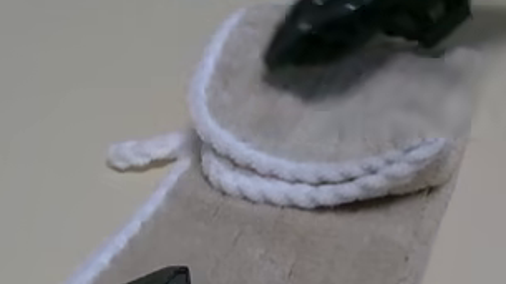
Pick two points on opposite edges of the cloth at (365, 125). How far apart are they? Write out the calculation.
Actual size ≈ 12.4 cm
Endpoints: (191, 87), (460, 147)
Size in pixels = √((460 - 191)² + (147 - 87)²) = 276 px
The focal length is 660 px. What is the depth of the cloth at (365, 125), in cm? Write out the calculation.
Distance from the camera = focal length × actual size / size in pixels = 660 × 12.4 / 276 = 29.7 cm
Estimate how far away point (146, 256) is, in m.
0.256
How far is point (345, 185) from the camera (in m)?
0.265
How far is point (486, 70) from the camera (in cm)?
35.7
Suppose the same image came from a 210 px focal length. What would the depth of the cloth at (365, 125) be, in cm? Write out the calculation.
Distance from the camera = focal length × actual size / size in pixels = 210 × 12.4 / 276 = 9.4 cm
